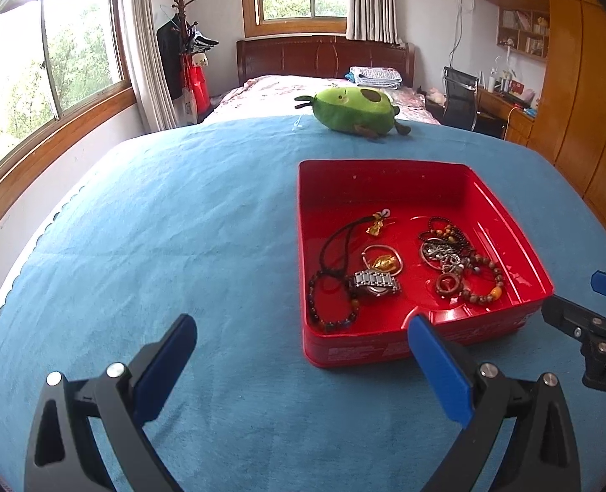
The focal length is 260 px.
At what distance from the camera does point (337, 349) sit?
171mm

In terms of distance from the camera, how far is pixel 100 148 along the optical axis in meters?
1.146

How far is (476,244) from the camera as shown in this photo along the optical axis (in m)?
0.291

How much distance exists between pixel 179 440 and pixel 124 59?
2167 mm

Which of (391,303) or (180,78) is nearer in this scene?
(391,303)

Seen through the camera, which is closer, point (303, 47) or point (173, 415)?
point (173, 415)

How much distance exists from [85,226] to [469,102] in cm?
250.3

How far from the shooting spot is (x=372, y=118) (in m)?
0.475

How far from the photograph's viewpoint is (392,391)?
7.22 inches

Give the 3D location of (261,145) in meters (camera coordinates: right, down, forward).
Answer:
(-0.085, -0.207, 0.498)

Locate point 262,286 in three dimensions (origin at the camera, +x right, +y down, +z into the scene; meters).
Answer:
(-0.042, 0.041, 0.263)

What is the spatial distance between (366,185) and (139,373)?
329 mm

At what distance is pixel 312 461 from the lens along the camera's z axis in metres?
0.147

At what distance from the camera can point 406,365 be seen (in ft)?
0.651

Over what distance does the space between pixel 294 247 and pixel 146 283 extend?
185 millimetres

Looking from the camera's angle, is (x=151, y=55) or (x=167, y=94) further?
(x=167, y=94)

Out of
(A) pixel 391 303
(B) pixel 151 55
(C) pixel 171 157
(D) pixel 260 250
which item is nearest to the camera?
(A) pixel 391 303

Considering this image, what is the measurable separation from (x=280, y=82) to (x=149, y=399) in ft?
7.826

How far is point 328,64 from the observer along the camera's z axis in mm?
2087

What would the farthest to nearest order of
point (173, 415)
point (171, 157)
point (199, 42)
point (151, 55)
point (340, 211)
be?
1. point (199, 42)
2. point (151, 55)
3. point (171, 157)
4. point (340, 211)
5. point (173, 415)

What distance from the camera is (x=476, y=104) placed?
1531mm

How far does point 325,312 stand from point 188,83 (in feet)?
7.611

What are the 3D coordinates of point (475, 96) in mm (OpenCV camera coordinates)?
(1371, -1193, 1455)
